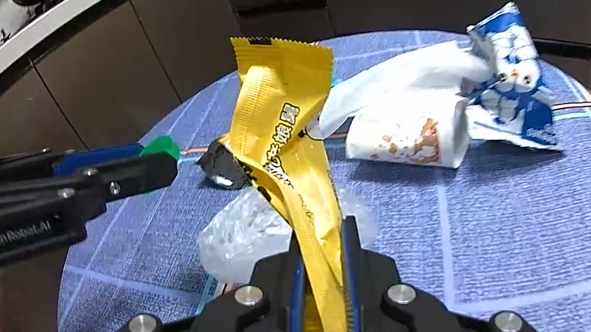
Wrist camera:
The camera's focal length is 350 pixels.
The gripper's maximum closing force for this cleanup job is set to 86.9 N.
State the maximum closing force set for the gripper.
The maximum closing force is set to 86.9 N.
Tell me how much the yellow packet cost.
I can't tell its price from the photo.
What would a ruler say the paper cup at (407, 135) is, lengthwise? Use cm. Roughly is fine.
close to 9 centimeters
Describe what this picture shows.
A robot gripper holds a yellow packet above a blue checked cloth scattered with clear plastic, white paper items and a blue-and-white wrapper, with another gripper at the left.
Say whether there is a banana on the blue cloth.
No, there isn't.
